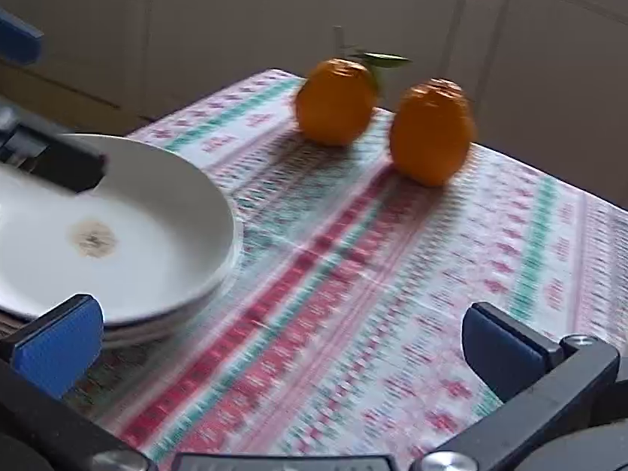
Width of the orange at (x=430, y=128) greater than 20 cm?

no

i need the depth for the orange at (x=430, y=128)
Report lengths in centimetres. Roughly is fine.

47 cm

